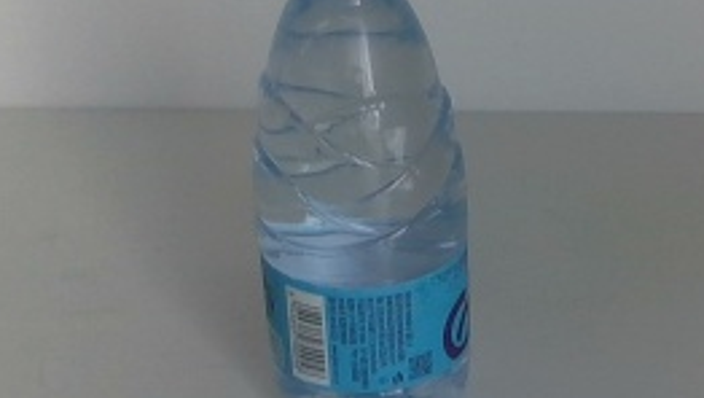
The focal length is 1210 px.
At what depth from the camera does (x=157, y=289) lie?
0.511 m

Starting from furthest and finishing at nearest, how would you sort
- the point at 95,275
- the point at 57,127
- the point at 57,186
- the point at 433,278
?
the point at 57,127 → the point at 57,186 → the point at 95,275 → the point at 433,278

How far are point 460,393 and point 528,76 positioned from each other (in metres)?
0.283

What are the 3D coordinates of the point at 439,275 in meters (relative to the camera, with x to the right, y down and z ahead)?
(0.027, 0.024, 0.375)

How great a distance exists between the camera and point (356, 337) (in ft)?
1.217

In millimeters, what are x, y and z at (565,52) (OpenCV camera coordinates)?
(114, -79, 649)

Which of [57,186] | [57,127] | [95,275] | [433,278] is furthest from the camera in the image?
[57,127]

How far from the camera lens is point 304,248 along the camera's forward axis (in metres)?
0.364

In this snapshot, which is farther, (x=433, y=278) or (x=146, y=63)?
(x=146, y=63)

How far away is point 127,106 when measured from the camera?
678 millimetres

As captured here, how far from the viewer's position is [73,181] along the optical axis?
601mm

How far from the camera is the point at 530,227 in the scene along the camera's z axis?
54.9cm

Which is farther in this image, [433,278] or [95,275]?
[95,275]

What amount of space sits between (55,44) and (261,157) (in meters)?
0.328

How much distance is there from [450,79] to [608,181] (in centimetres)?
11.7

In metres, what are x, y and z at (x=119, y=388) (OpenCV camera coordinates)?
(-0.082, 0.068, 0.449)

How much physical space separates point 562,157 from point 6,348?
11.15 inches

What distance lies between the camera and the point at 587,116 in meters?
0.659

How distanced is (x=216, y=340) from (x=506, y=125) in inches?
9.41

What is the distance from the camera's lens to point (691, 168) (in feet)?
1.962

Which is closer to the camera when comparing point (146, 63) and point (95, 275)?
point (95, 275)

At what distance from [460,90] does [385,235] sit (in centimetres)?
31.2

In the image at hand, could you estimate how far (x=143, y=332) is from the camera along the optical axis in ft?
1.583
